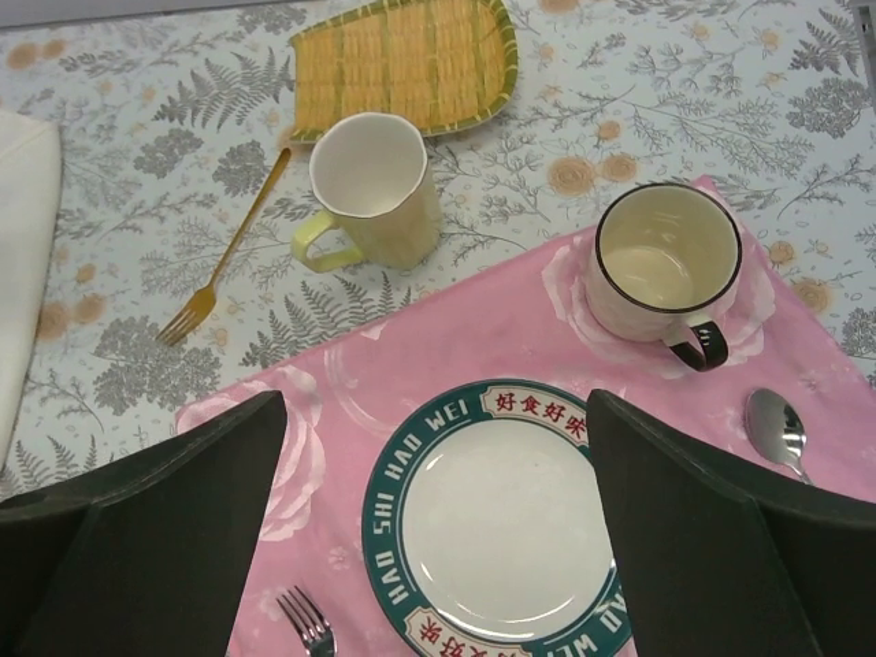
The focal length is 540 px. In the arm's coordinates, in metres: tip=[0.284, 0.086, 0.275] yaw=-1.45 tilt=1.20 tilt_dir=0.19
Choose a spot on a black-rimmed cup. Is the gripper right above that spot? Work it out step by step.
Black-rimmed cup: at (667, 260)
Where the gripper would land: (495, 473)
Gap right in the picture ~ 0.136 m
Gap up in the picture ~ 0.155 m
Picture right, in the arm's axes = (cos(yaw), sin(yaw)) = (cos(-1.45), sin(-1.45)) = (0.121, -0.993)
Picture up, in the arm's axes = (-sin(yaw), cos(yaw)) = (0.993, 0.121)
Move = gap right * picture right + gap up * picture up = 0.136 * (0.121, -0.993) + 0.155 * (0.993, 0.121) = (0.170, -0.116) m
New position = tip + move = (0.284, 0.086) + (0.170, -0.116) = (0.454, -0.030) m
Distance to move = sqrt(0.170**2 + (-0.116)**2) = 0.206 m
Lined up (within 0.02 m)? 0.206 >= 0.02, so no
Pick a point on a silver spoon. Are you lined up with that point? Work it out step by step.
Silver spoon: at (778, 431)
Where the gripper would land: (495, 473)
Gap right in the picture ~ 0.195 m
Gap up in the picture ~ 0.026 m
Picture right, in the arm's axes = (cos(yaw), sin(yaw)) = (cos(-1.45), sin(-1.45)) = (0.121, -0.993)
Picture up, in the arm's axes = (-sin(yaw), cos(yaw)) = (0.993, 0.121)
Move = gap right * picture right + gap up * picture up = 0.195 * (0.121, -0.993) + 0.026 * (0.993, 0.121) = (0.049, -0.190) m
New position = tip + move = (0.284, 0.086) + (0.049, -0.190) = (0.333, -0.104) m
Distance to move = sqrt(0.049**2 + (-0.190)**2) = 0.196 m
Lined up (within 0.02 m)? 0.196 >= 0.02, so no
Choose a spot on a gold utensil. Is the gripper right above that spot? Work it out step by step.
Gold utensil: at (225, 253)
Where the gripper would land: (495, 473)
Gap right in the picture ~ -0.235 m
Gap up in the picture ~ 0.193 m
Picture right, in the arm's axes = (cos(yaw), sin(yaw)) = (cos(-1.45), sin(-1.45)) = (0.121, -0.993)
Picture up, in the arm's axes = (-sin(yaw), cos(yaw)) = (0.993, 0.121)
Move = gap right * picture right + gap up * picture up = -0.235 * (0.121, -0.993) + 0.193 * (0.993, 0.121) = (0.163, 0.257) m
New position = tip + move = (0.284, 0.086) + (0.163, 0.257) = (0.447, 0.343) m
Distance to move = sqrt(0.163**2 + 0.257**2) = 0.304 m
Lined up (within 0.02 m)? 0.304 >= 0.02, so no
